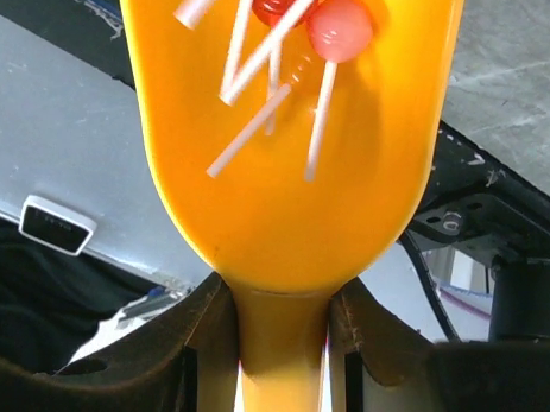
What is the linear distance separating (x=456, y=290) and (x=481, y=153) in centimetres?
19.7

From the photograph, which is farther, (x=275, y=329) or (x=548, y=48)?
(x=548, y=48)

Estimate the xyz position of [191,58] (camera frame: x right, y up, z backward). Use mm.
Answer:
(-17, 30, -107)

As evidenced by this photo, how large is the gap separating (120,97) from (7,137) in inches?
6.62

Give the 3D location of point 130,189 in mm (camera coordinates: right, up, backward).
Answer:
(-127, 15, -463)

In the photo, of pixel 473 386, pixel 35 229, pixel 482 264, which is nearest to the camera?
pixel 473 386

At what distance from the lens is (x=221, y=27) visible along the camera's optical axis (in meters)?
0.108

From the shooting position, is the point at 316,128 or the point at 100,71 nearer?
the point at 316,128

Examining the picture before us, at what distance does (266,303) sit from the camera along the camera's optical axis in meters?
0.119

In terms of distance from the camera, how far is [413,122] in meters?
0.104

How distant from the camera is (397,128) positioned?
10.9 cm

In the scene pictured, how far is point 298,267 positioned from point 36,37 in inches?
10.27

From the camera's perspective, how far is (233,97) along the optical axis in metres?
0.117

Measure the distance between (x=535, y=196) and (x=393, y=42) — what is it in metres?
0.234

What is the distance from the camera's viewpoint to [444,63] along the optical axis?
0.090 meters

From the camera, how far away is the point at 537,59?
0.212 metres

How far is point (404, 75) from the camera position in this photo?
0.339 feet

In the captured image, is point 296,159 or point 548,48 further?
point 548,48

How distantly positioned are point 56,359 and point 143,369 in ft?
3.203

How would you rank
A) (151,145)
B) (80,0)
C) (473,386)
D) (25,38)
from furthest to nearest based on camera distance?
(25,38) > (80,0) > (151,145) > (473,386)

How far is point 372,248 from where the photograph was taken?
0.113 metres

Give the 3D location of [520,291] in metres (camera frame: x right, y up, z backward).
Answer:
(0.158, -0.055, -0.321)

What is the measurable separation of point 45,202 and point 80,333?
18.96 inches
